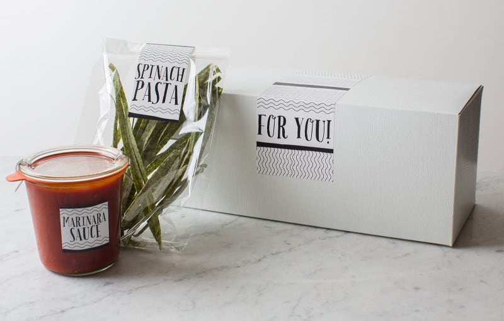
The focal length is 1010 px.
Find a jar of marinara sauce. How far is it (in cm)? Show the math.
Location: (75, 206)
Edge pixels: (68, 147), (82, 274)
Size in pixels = sqrt((82 - 68)^2 + (274 - 147)^2) = 128 px
Physical size ≈ 12.2 cm
Distance from the camera = focal length * physical size / size in pixels = 1010 * 12.2 / 128 = 96.3 cm
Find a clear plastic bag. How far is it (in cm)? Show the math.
Location: (159, 144)
Edge pixels: (154, 248), (163, 57)
Size in pixels = sqrt((163 - 154)^2 + (248 - 57)^2) = 191 px
Physical size ≈ 19.9 cm
Distance from the camera = focal length * physical size / size in pixels = 1010 * 19.9 / 191 = 105.2 cm
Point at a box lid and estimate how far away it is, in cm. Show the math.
Location: (368, 90)
Edge pixels: (228, 78), (470, 97)
Size in pixels = sqrt((470 - 228)^2 + (97 - 78)^2) = 243 px
Physical size ≈ 26.0 cm
Distance from the camera = focal length * physical size / size in pixels = 1010 * 26.0 / 243 = 108.1 cm
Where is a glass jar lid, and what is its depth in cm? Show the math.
Location: (73, 163)
Edge pixels: (16, 168), (127, 159)
Size in pixels = sqrt((127 - 16)^2 + (168 - 159)^2) = 111 px
Physical size ≈ 10.8 cm
Distance from the camera = focal length * physical size / size in pixels = 1010 * 10.8 / 111 = 98.3 cm
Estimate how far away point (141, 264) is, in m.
1.01
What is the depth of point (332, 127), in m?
1.04
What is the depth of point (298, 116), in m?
1.05
